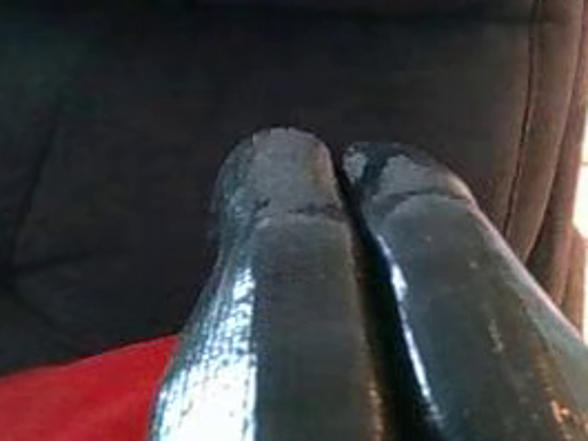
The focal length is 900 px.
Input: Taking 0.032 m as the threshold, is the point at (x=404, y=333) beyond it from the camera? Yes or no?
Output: Yes.
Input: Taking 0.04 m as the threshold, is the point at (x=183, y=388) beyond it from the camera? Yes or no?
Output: Yes.
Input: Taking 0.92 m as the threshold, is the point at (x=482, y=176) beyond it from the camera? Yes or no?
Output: No.
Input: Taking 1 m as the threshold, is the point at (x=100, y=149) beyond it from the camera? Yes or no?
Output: No.
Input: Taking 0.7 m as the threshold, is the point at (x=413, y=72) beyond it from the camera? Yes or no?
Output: No.
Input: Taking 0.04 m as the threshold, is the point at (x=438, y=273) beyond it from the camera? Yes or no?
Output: Yes.
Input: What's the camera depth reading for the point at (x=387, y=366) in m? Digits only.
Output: 0.062
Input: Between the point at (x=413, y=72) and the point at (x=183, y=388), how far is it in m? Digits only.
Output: 0.446
